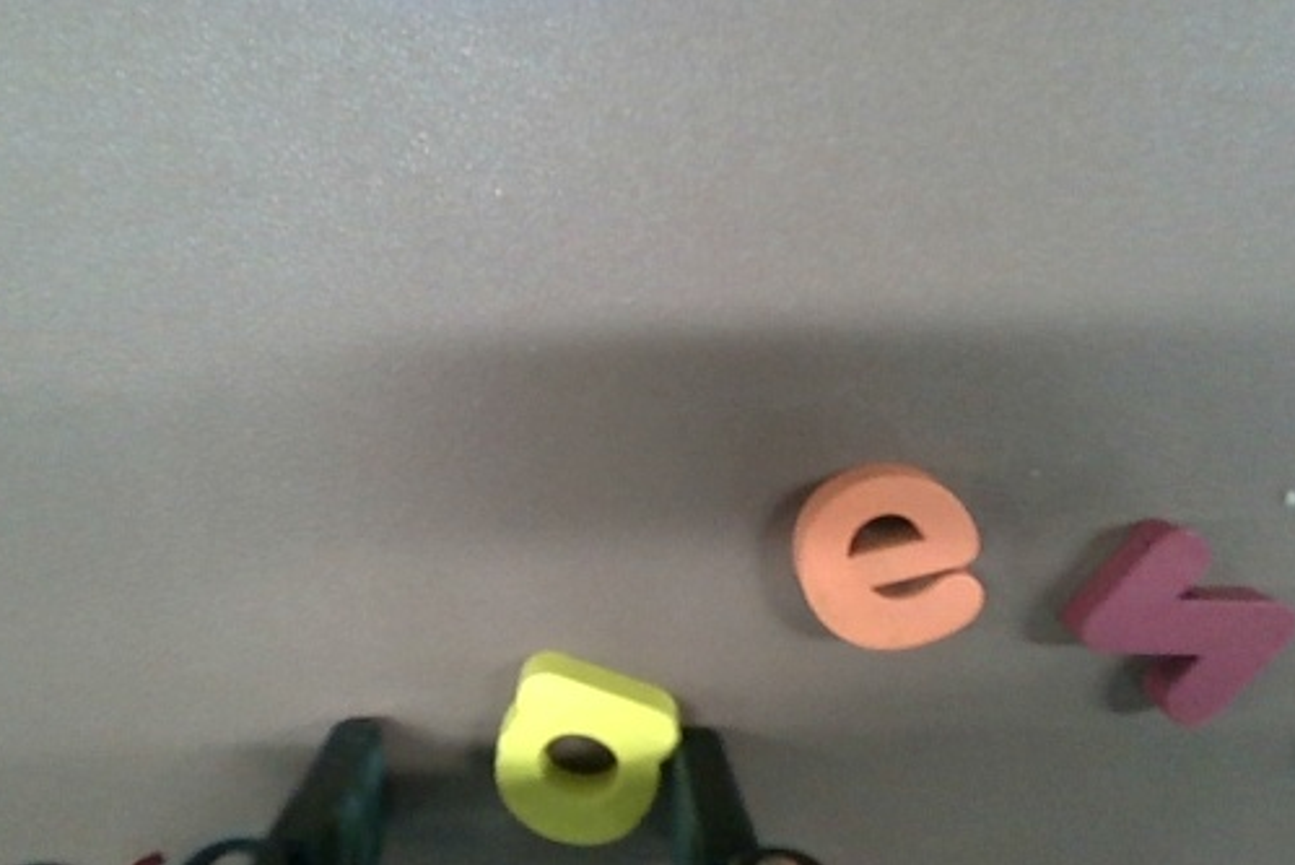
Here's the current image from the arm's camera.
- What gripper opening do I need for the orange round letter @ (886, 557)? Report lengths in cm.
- About 2.6 cm
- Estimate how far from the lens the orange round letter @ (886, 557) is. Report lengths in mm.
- About 141 mm
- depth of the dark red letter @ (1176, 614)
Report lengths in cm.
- About 14.0 cm
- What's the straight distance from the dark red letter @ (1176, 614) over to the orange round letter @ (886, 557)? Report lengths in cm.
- About 4.2 cm
